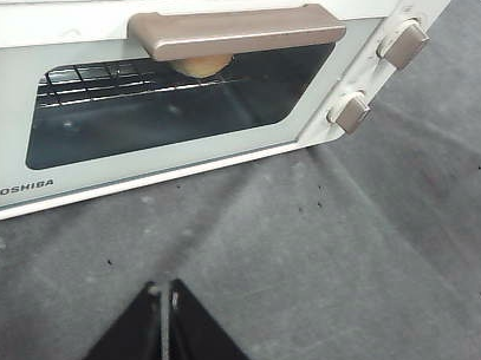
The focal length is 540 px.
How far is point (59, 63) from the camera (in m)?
0.273
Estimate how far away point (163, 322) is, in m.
0.099
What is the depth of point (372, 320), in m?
0.431
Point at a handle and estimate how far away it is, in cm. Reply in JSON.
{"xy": [176, 37], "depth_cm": 26.5}
